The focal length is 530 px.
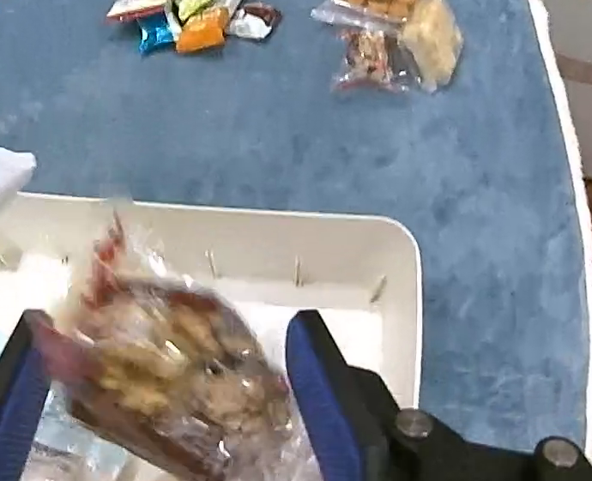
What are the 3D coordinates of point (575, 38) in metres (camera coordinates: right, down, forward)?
(0.569, -0.362, 0.869)

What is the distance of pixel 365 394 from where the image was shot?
96 mm

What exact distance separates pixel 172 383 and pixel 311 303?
10.30 inches

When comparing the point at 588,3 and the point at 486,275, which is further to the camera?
the point at 588,3

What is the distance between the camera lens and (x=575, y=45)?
88.4 centimetres

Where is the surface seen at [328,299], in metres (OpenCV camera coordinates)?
(0.023, 0.041, 0.361)

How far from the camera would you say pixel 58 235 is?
0.340 metres

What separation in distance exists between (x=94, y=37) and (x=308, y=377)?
1.638ft

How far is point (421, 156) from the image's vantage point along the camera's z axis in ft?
1.391

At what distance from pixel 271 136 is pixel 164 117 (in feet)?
0.322

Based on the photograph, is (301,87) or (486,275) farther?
(301,87)

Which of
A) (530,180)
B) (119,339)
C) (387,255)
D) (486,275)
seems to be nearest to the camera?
(119,339)

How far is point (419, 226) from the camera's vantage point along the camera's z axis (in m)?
0.394

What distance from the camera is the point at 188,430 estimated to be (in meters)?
0.105

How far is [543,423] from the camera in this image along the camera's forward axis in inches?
12.76

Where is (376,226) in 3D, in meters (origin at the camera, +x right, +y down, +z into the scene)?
(0.047, -0.007, 0.302)

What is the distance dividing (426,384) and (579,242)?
179 millimetres

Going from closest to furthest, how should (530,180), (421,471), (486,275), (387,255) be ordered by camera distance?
(421,471)
(387,255)
(486,275)
(530,180)

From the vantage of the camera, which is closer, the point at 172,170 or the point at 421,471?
the point at 421,471

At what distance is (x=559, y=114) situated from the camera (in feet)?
1.499

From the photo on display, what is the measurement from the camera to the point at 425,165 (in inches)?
16.50

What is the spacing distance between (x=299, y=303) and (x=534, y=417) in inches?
7.48

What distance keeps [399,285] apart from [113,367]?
238mm
